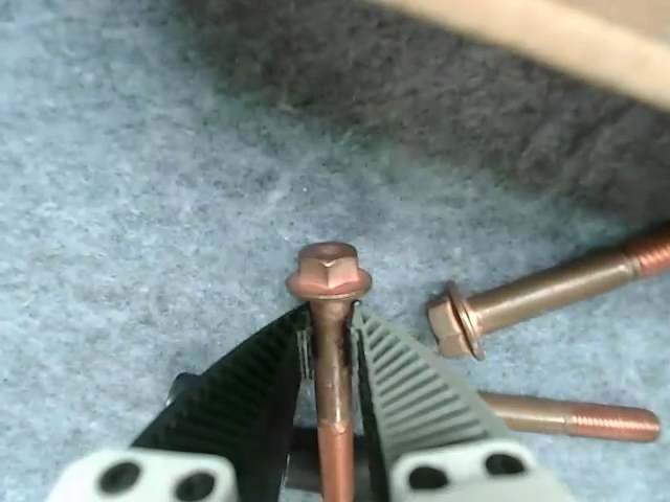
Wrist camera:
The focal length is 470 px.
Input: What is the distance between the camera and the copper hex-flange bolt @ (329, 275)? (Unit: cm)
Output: 10.6 centimeters
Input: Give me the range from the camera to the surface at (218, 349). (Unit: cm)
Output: 13.7 centimeters
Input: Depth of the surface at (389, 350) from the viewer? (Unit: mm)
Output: 102 millimeters
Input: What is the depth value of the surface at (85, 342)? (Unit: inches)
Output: 5.5 inches
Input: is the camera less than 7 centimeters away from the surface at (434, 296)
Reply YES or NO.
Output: NO
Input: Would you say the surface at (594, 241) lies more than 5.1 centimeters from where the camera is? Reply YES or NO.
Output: YES
